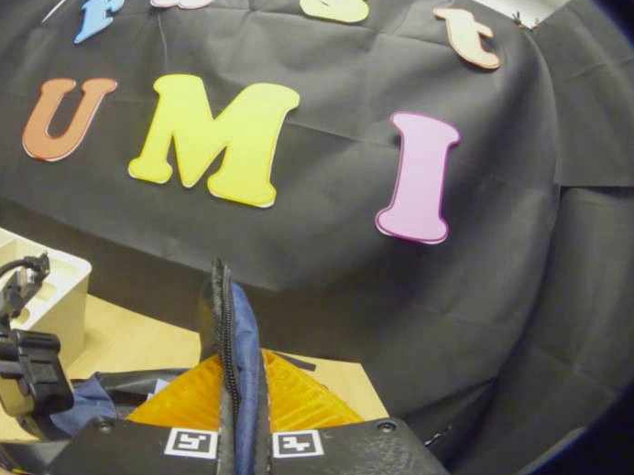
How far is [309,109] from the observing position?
1.982 feet

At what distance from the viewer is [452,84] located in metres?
0.606

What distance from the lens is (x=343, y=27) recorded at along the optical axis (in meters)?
0.602

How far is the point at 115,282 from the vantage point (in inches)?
23.63

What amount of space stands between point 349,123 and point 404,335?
1.780ft

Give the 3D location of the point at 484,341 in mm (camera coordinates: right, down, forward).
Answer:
(438, 278, 626)

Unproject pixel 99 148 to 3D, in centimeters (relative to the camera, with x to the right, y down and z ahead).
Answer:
(-51.7, -26.2, 57.0)

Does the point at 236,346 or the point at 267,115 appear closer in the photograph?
the point at 236,346

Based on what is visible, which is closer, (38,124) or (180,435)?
(180,435)

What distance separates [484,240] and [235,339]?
65.1cm

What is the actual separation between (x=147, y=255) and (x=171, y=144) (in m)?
0.297

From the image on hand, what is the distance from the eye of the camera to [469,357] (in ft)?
2.069

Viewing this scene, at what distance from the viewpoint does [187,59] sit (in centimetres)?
58.6

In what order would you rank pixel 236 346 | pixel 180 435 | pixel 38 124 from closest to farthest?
pixel 180 435, pixel 236 346, pixel 38 124

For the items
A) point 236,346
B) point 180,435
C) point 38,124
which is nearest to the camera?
point 180,435

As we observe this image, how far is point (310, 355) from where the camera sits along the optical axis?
67.1 cm

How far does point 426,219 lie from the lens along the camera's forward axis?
590mm

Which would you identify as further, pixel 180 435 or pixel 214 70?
pixel 214 70

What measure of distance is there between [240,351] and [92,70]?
0.918 m

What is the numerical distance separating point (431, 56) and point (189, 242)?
31.48 inches

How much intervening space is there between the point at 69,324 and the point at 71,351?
71 millimetres

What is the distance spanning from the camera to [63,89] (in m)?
0.524

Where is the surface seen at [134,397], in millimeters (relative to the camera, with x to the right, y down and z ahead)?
(-236, 258, 303)
